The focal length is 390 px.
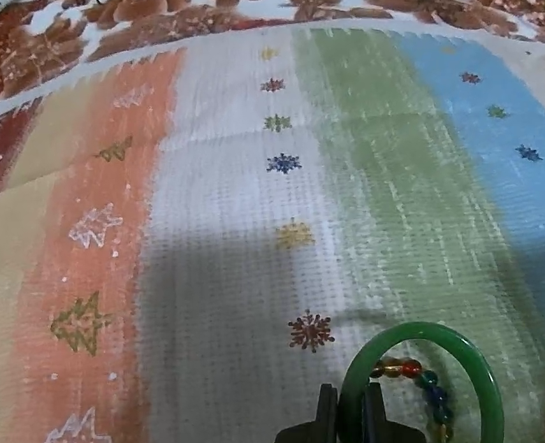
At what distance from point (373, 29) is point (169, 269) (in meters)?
0.359

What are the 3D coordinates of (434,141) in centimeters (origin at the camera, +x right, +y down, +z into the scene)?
(11.7, -6.4, 27.2)

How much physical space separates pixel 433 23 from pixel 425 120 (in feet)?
0.807

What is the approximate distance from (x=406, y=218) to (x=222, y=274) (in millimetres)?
113

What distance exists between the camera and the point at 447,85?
12.84 inches

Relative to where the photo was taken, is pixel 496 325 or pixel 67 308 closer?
pixel 496 325

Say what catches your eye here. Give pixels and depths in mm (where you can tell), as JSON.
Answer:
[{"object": "multicoloured bead bracelet", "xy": [435, 398]}, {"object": "striped cloth", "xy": [227, 277], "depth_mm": 211}, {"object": "green bangle", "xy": [476, 379]}]

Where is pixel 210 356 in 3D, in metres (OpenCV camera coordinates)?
(-0.032, 0.064, 0.183)

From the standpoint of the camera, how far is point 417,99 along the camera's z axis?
310mm

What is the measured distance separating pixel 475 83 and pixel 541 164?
0.393 ft

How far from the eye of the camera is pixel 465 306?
0.606ft

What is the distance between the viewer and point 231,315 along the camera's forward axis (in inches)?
7.72

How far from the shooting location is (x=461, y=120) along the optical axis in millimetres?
289

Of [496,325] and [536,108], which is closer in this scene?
[496,325]

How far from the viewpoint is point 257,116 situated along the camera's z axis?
0.306 meters

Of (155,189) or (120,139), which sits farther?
(120,139)

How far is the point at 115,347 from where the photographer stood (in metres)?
0.191

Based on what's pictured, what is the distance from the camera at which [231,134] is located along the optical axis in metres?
0.293
